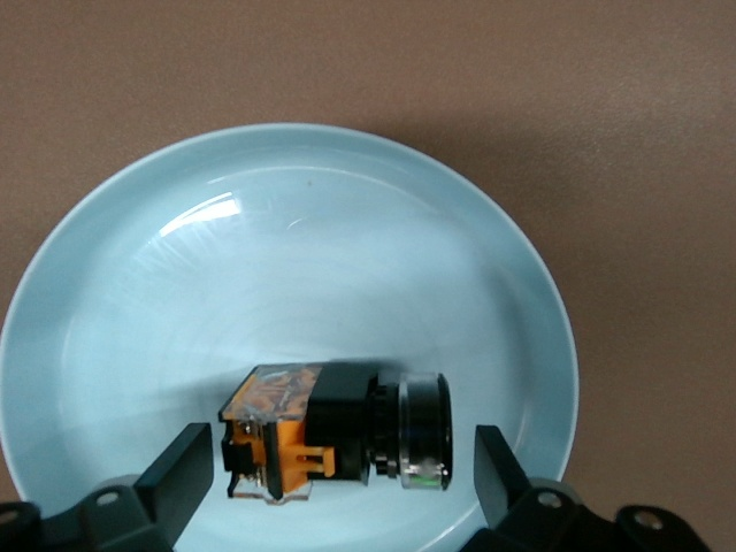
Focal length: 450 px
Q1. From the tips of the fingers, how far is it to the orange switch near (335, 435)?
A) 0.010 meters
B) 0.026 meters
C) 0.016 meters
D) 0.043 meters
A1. D

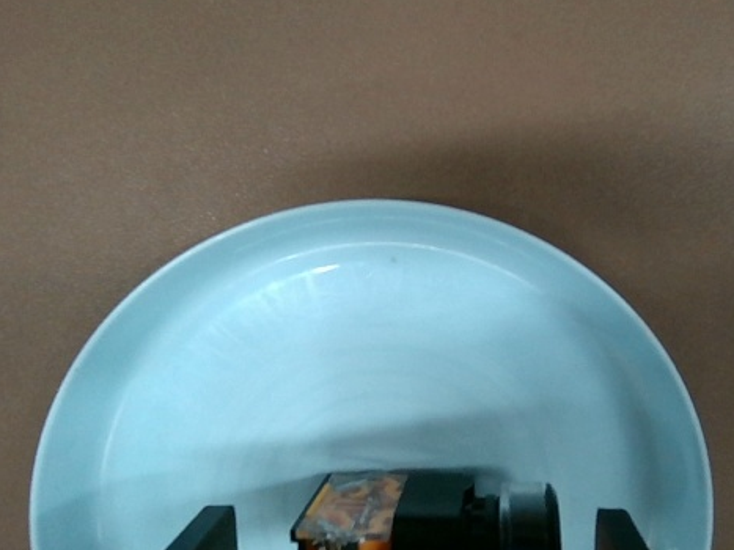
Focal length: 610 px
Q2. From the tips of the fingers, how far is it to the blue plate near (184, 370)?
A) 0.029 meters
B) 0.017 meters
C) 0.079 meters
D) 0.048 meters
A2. C

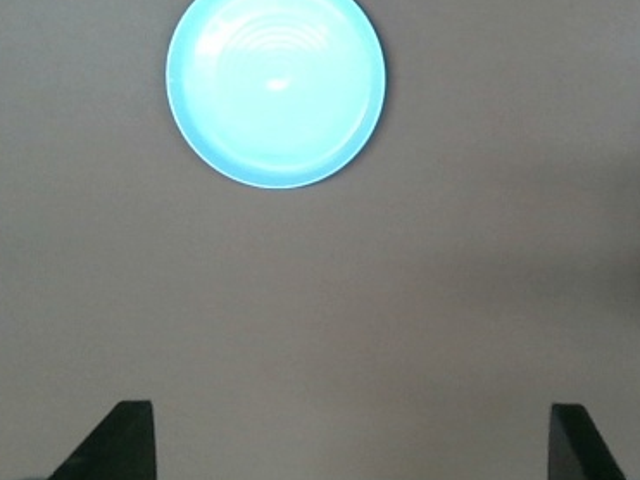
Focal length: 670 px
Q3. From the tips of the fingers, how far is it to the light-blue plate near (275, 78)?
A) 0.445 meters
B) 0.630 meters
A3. A

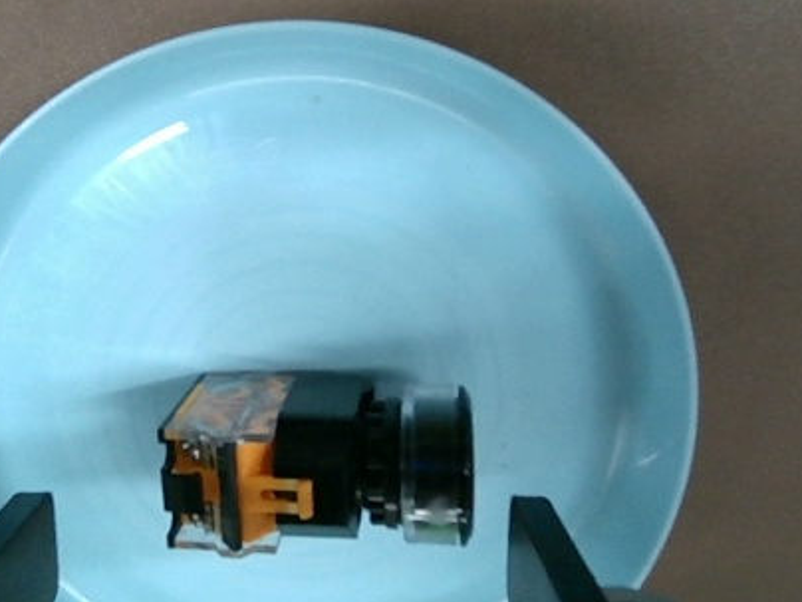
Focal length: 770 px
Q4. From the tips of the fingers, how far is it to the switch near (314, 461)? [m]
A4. 0.019 meters

